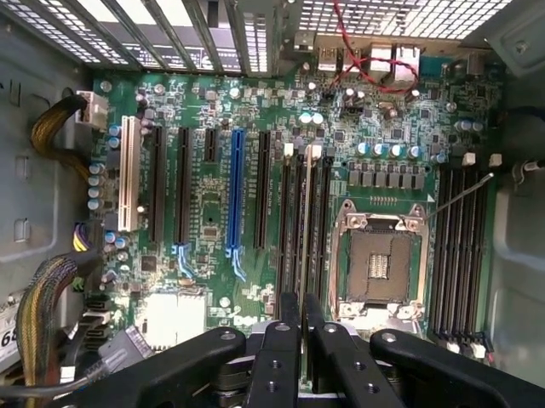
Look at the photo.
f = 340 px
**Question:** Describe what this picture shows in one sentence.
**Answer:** A black gripper reaches over a green computer motherboard inside an open metal case, with expansion slots, a processor socket and bundles of cables around it.

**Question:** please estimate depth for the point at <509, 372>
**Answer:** Around 249 millimetres

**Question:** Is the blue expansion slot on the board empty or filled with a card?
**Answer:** Empty

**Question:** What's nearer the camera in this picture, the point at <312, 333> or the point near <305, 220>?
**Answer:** The point at <312, 333>

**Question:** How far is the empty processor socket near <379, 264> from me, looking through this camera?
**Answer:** Around 265 millimetres

